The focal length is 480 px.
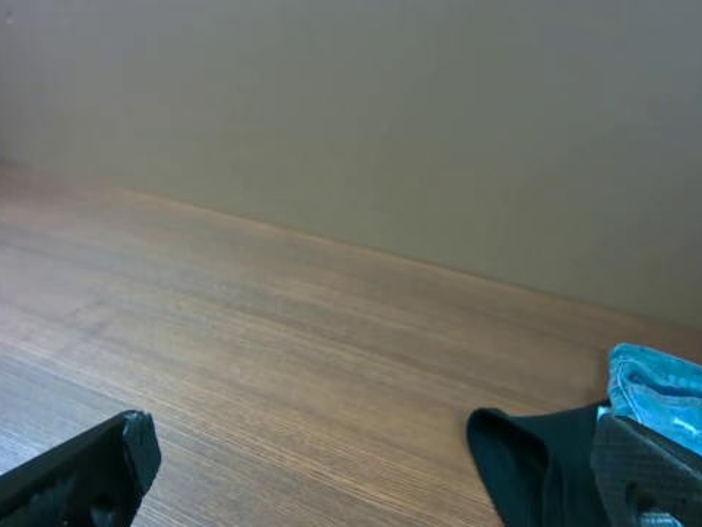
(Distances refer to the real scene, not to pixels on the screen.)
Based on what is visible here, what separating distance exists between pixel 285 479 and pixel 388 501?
68mm

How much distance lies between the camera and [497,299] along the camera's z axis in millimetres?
566

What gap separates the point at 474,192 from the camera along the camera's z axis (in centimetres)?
58.5

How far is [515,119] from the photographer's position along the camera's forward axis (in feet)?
1.757

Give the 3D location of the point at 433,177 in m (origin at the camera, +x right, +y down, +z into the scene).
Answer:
(0.106, -0.109, 0.598)

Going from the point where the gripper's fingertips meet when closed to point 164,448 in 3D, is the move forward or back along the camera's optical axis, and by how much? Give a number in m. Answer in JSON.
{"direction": "forward", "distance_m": 0.231}

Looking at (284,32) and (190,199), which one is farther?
(190,199)

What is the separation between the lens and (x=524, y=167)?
21.70 inches

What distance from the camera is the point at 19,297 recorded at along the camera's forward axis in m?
0.477

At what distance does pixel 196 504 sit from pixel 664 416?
0.334m

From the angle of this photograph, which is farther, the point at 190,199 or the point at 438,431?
the point at 190,199

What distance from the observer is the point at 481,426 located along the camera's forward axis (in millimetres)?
360

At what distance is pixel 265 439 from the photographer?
0.339 m

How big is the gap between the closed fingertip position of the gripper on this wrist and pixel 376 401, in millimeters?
301

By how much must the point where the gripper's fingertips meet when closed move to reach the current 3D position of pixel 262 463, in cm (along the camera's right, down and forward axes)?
(-6.4, 9.9, 22.5)

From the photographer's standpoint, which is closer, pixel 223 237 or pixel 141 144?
pixel 223 237

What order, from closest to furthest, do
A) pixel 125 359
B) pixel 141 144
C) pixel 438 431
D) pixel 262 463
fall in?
pixel 262 463
pixel 438 431
pixel 125 359
pixel 141 144

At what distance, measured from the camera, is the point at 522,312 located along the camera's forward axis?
0.545 meters

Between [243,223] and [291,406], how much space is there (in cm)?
39.5

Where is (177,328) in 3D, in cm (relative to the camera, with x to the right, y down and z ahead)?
(-16.2, 6.1, 45.4)

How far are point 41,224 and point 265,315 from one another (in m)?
0.364

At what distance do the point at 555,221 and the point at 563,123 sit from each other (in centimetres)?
11.5

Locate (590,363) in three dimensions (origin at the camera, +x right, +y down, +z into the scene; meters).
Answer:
(0.239, 0.100, 0.460)

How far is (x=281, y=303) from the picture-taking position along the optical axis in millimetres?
513

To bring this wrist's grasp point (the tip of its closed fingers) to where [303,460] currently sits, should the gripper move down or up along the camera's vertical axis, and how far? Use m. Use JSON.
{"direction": "down", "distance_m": 0.100}

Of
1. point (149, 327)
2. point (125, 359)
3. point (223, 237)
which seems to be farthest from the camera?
point (223, 237)

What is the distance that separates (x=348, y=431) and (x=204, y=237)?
1.282ft
